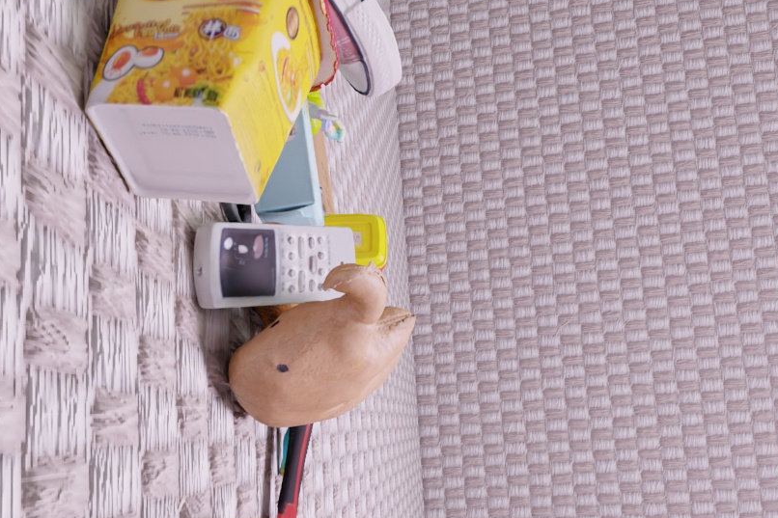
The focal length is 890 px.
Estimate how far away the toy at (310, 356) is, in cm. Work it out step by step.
Endpoints: (239, 406), (386, 283)
True size ≈ 13.6 cm
Size in the image = sqrt((386 - 239)^2 + (406 - 283)^2) = 192 px
Distance = focal length * true size / size in the image = 890 * 13.6 / 192 = 63.0 cm
